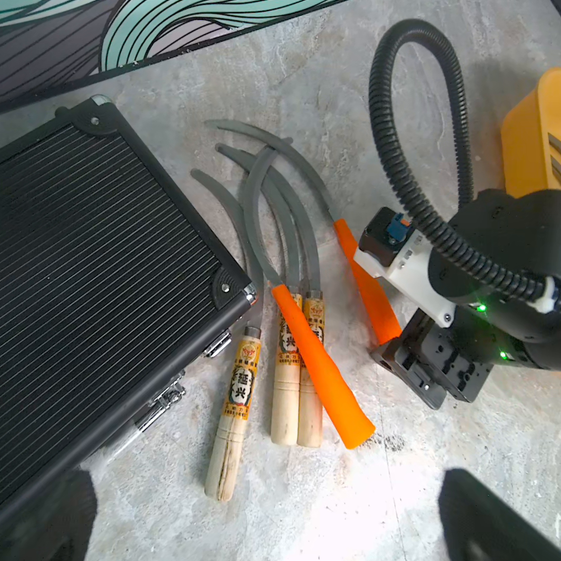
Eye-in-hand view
Is the orange-handled sickle located at column 354, row 427 right of the gripper or left of it?
Right, as far as I can tell.

